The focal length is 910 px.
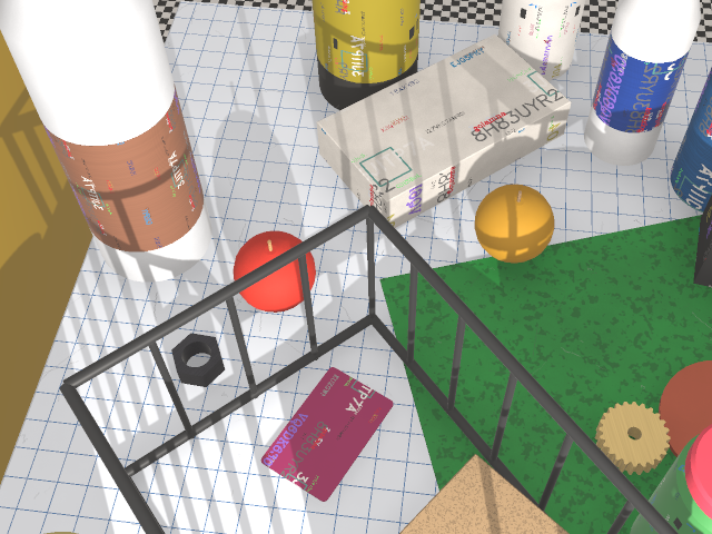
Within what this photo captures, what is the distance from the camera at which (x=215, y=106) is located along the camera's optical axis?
31.75 inches

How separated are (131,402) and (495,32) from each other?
47.3 centimetres

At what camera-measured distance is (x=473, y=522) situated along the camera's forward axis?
510mm

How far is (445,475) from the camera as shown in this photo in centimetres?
60.7

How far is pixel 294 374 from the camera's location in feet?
2.149

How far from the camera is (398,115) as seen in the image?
740 mm

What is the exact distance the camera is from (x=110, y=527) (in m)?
0.596

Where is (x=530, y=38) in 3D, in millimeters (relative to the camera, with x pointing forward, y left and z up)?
(767, -147, 193)

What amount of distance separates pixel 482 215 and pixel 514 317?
80mm

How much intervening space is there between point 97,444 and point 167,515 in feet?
0.460

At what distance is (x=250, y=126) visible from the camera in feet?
2.598

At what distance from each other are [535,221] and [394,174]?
117 mm

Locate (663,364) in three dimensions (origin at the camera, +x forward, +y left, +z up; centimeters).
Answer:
(64.9, -22.1, -7.0)

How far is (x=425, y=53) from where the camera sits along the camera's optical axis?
2.747ft

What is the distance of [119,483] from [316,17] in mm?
422

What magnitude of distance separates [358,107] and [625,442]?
1.104 feet

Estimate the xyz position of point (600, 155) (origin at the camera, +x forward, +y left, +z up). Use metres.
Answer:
(0.757, -0.204, 0.094)

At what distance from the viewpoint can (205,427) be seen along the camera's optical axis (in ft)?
2.052
